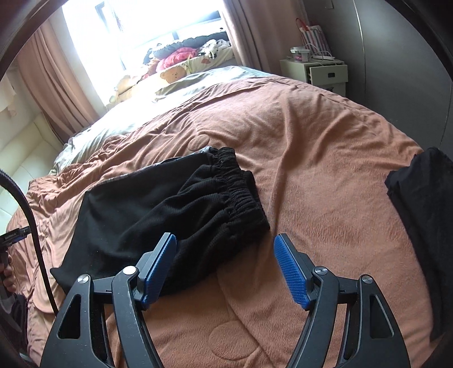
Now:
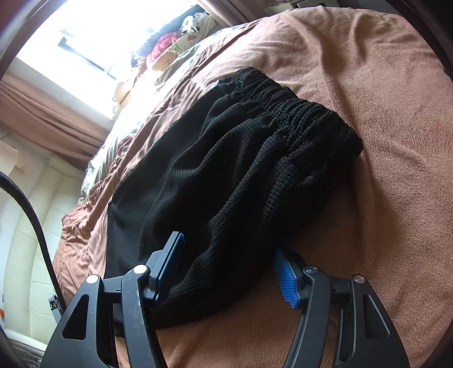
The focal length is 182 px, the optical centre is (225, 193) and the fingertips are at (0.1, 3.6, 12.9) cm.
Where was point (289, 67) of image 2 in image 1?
[262, 149]
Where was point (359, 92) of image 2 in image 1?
[295, 189]
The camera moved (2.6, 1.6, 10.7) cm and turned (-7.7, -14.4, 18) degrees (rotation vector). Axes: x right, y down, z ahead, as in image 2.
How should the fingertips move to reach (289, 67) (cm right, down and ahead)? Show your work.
In image 1: (262, 149)
Lens distortion: too large to triangulate
Depth ≈ 19.5 cm
Right of the camera ≈ 8.9 cm
Down from the camera ≈ -17.5 cm
From the fingertips = (right, down, depth) - fingertips = (8.9, -17.5, 19.5) - (0.1, 3.6, 12.9) = (8.8, -21.1, 6.6) cm
Would closing now pinch that exact spot? no
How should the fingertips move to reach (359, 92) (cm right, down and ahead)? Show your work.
In image 1: (295, 189)
Lens distortion: too large to triangulate
Depth ≈ 12.0 cm
Right of the camera ≈ 13.2 cm
Down from the camera ≈ -10.0 cm
From the fingertips = (right, down, depth) - fingertips = (13.2, -10.0, 12.0) - (0.1, 3.6, 12.9) = (13.1, -13.6, -0.9) cm
Would closing now pinch that exact spot? no
